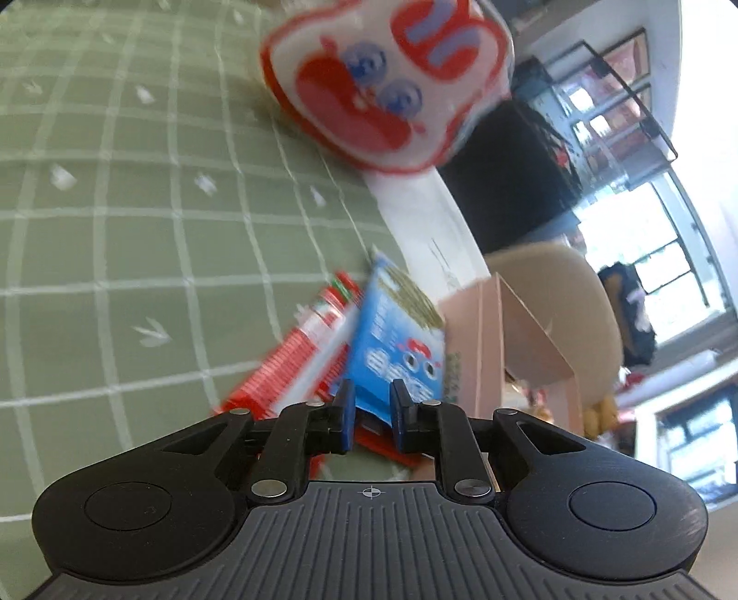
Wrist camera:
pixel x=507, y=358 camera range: 0.350 m
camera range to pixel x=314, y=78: 0.240 m
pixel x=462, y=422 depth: 0.090 m
